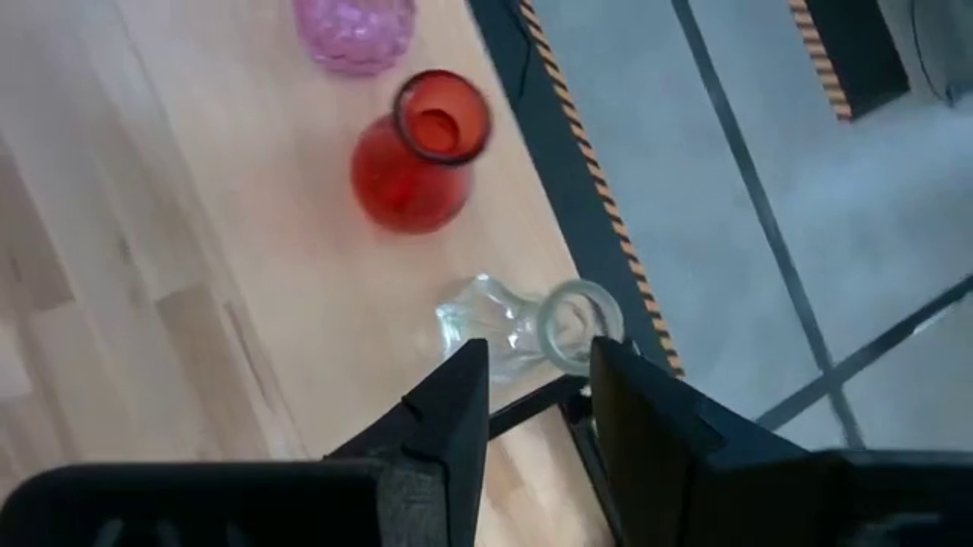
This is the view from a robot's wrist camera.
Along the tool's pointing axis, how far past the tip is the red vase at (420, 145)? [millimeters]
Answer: 115 millimeters.
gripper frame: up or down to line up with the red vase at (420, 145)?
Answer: Up.
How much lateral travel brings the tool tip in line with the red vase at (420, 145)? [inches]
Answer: 1.7 inches left.
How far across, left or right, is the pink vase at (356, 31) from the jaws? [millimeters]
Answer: 86 millimeters left.
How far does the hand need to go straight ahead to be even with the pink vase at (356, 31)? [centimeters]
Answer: 19.5 centimeters.
